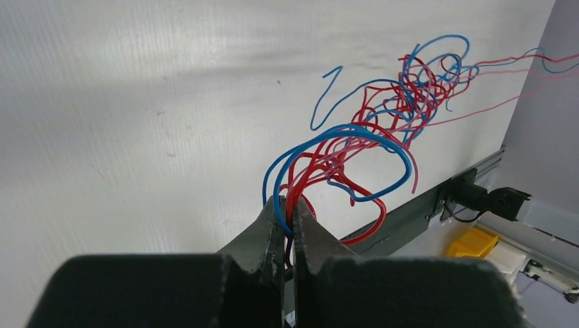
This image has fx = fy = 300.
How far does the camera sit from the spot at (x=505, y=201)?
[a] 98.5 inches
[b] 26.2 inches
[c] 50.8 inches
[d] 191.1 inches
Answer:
[b] 26.2 inches
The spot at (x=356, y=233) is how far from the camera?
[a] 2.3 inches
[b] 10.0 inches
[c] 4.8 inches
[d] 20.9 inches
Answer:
[d] 20.9 inches
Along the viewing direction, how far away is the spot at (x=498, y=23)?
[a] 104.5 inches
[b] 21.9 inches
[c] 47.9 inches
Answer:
[b] 21.9 inches
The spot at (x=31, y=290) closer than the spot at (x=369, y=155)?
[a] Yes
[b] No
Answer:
[a] Yes
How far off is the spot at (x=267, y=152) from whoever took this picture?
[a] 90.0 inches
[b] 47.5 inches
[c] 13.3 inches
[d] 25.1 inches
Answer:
[c] 13.3 inches
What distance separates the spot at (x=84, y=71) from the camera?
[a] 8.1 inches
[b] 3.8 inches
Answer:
[a] 8.1 inches
